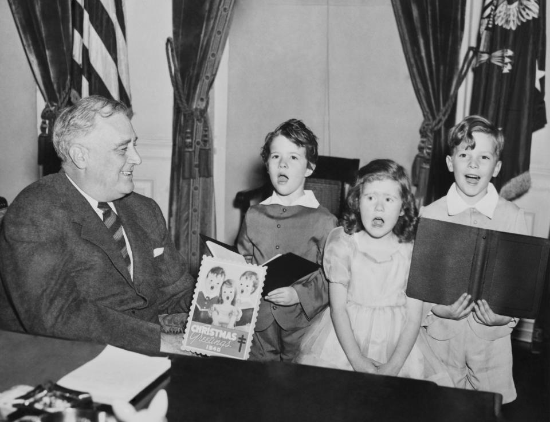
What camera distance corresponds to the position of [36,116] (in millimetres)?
5582

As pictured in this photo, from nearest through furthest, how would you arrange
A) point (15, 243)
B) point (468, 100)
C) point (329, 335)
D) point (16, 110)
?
point (15, 243)
point (329, 335)
point (468, 100)
point (16, 110)

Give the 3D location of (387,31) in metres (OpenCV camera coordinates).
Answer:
(1.01, -1.60, 5.00)

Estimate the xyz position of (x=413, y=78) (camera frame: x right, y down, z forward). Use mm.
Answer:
(1180, -1126, 4770)

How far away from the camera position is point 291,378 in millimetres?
1510

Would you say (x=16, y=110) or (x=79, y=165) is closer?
(x=79, y=165)

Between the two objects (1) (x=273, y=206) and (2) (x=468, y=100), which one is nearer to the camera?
(1) (x=273, y=206)

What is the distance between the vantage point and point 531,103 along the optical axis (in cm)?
416

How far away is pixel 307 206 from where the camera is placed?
2869mm

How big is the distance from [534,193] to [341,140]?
175 centimetres

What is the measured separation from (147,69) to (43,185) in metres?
3.39

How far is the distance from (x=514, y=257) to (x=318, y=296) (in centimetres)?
90

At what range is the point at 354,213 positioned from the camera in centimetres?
257

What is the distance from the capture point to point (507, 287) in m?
2.32

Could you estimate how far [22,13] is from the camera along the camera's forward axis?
17.5 ft

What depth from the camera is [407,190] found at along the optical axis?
2436 mm

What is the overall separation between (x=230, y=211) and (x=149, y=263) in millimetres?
3191

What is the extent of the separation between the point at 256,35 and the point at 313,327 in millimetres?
3478

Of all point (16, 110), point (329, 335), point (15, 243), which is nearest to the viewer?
point (15, 243)

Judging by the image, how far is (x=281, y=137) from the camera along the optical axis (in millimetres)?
2750

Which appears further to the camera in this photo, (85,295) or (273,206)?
(273,206)

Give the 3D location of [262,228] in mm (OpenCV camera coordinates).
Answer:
(-64, 90, 2893)

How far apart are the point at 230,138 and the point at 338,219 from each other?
9.20 ft
